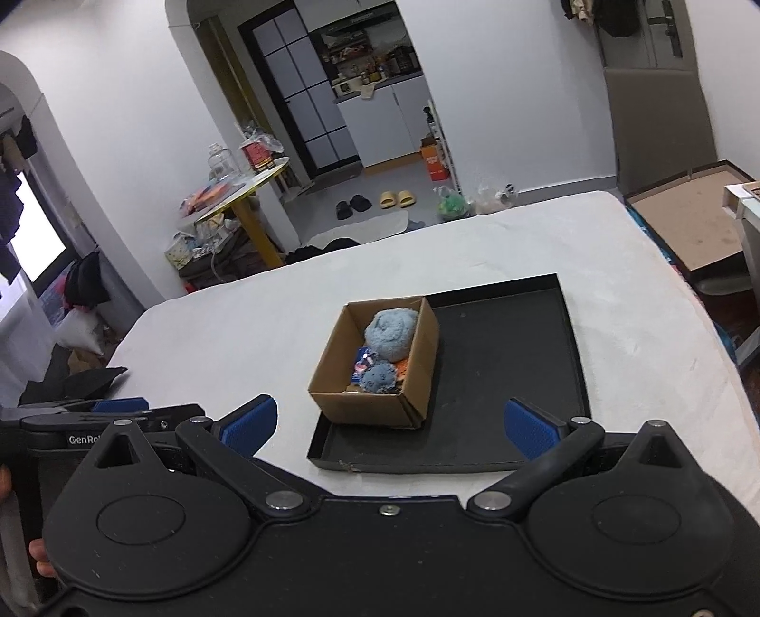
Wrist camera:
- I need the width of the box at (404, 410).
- My estimate is 174 mm.
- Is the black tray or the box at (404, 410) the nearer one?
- The nearer one is the box.
